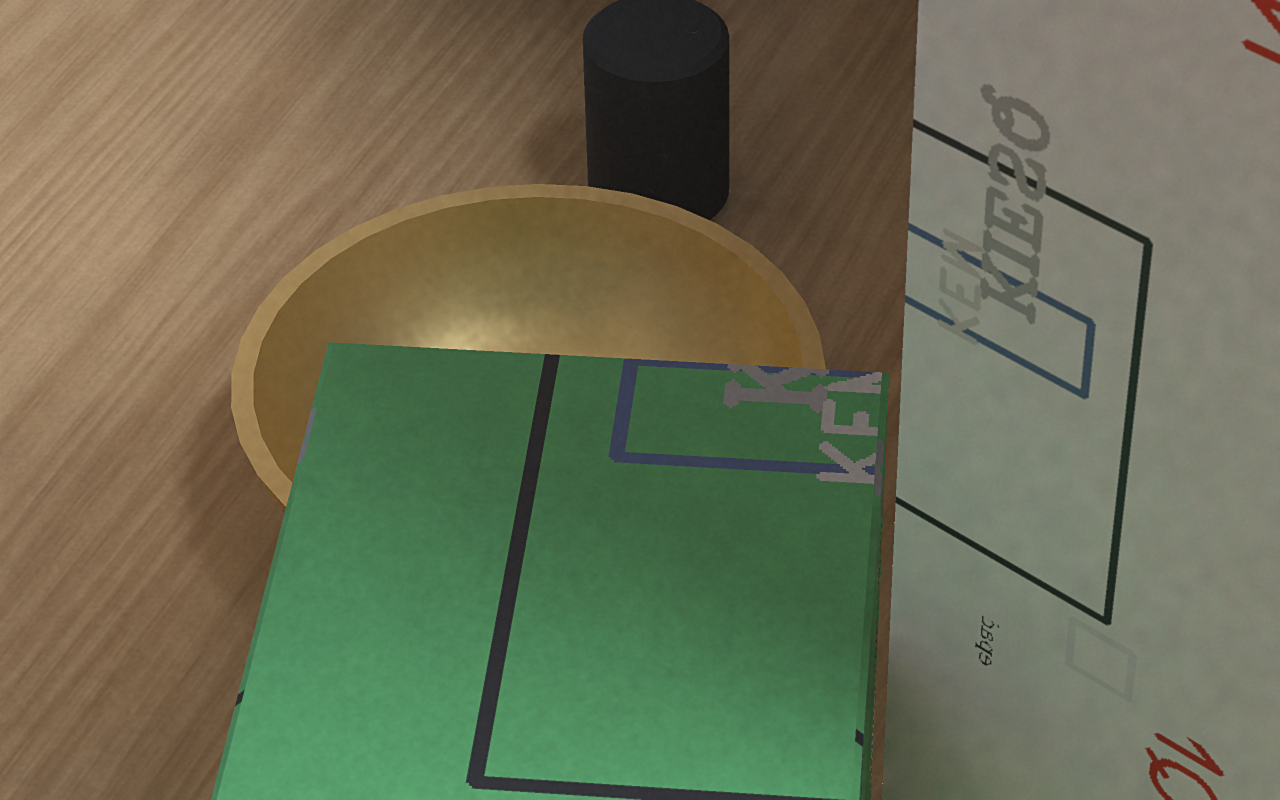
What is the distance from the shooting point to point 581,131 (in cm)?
53.6

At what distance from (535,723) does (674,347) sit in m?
0.151

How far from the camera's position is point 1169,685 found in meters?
0.318

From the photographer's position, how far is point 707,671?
1.127 feet

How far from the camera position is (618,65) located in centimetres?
49.6

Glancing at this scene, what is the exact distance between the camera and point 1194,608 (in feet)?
1.016

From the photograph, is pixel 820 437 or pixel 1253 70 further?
pixel 820 437

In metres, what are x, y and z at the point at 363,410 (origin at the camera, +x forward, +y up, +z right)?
(0.374, -0.001, -0.031)

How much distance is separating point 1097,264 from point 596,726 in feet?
0.253

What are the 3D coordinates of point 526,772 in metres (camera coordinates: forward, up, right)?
(0.334, -0.037, -0.011)

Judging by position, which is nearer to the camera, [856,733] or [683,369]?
[856,733]

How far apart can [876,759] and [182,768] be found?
90 mm

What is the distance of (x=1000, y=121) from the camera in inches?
11.52

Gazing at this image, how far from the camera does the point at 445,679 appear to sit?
0.343 m

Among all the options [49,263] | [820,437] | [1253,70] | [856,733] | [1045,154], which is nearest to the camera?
[1253,70]

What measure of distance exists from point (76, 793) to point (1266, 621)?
18.7 cm

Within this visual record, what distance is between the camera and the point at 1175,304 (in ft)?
0.951
